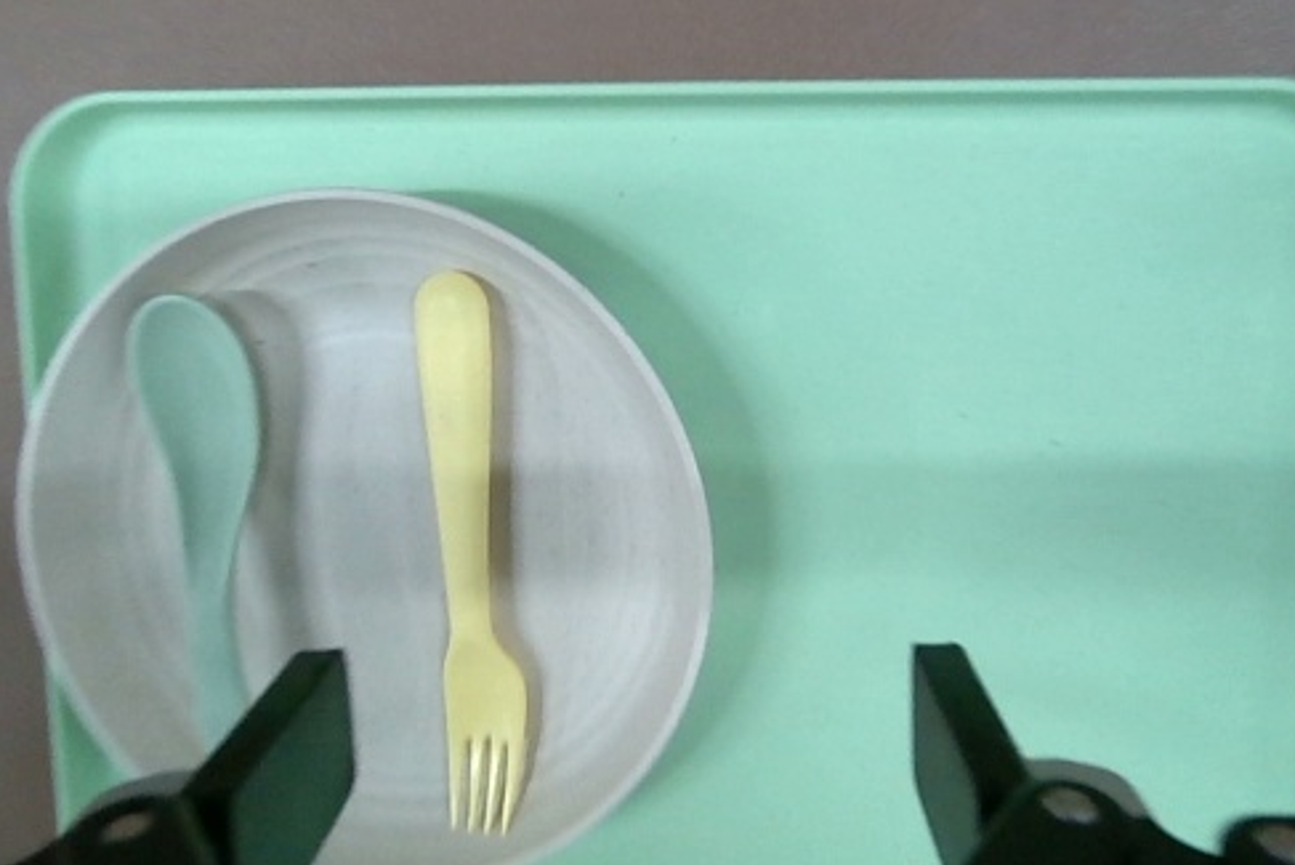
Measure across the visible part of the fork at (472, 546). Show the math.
True size ≈ 16.4 cm
Opposite edges: (453, 269), (493, 832)
Size in pixels = √((493 - 453)² + (832 - 269)²) = 564 px
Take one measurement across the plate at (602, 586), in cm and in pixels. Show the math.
True size ≈ 19.9 cm
Opposite edges: (56, 353), (682, 710)
Size in pixels = √((682 - 56)² + (710 - 353)²) = 721 px
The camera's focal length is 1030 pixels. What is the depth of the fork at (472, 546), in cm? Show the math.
Depth = focal length × true size / size in pixels = 1030 × 16.4 / 564 = 30.0 cm
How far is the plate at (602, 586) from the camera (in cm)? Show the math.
Depth = focal length × true size / size in pixels = 1030 × 19.9 / 721 = 28.4 cm
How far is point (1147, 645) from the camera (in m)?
0.28
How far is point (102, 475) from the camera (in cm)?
30.0
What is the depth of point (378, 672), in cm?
30.5
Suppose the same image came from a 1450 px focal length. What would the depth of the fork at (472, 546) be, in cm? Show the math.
Depth = focal length × true size / size in pixels = 1450 × 16.4 / 564 = 42.2 cm
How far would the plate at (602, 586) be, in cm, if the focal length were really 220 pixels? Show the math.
Depth = focal length × true size / size in pixels = 220 × 19.9 / 721 = 6.1 cm
